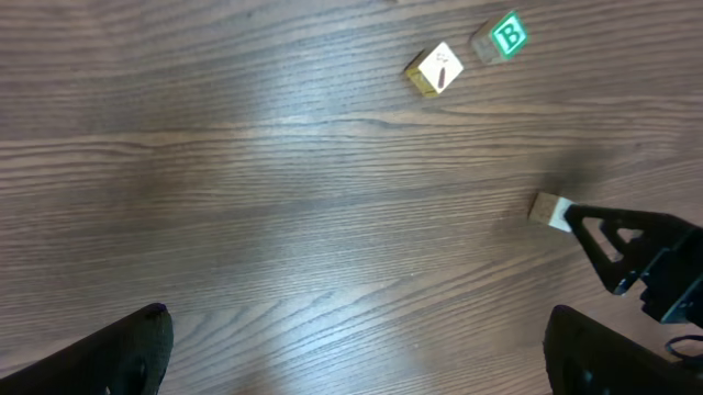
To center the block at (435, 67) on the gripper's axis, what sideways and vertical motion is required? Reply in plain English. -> In the tool frame, pointing the fingers straight at the block at (435, 67) calls for a shift of 68 mm to the right and 40 mm up.
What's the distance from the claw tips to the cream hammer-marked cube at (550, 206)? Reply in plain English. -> The cream hammer-marked cube at (550, 206) sits 330 mm from the gripper's fingertips.
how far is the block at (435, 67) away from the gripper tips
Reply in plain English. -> Straight-line range from the fingertips to the block at (435, 67): 250 mm.
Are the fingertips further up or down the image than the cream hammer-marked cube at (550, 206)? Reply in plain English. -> The fingertips are further down in the image.
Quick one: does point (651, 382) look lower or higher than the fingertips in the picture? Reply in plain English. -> In the picture, point (651, 382) appears lower than the fingertips.
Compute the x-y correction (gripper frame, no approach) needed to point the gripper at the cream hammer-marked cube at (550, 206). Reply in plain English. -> The in-plane displacement from the gripper axis to the cream hammer-marked cube at (550, 206) amounts to 199 mm to the right and 92 mm down.
